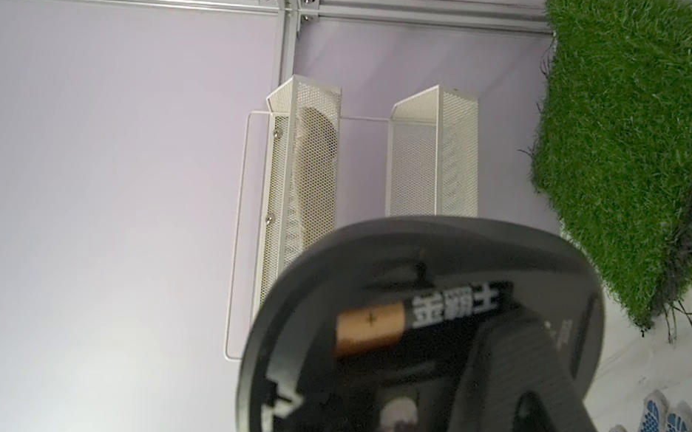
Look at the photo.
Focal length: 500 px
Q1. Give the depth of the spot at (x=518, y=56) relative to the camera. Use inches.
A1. roughly 29.5 in

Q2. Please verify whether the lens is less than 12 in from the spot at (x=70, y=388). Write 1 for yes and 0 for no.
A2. 0

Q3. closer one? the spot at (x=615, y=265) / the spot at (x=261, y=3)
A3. the spot at (x=615, y=265)

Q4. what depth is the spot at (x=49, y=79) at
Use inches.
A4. roughly 28.3 in

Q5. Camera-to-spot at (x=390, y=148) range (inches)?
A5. roughly 27.4 in

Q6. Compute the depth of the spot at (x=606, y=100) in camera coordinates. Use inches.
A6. roughly 20.1 in

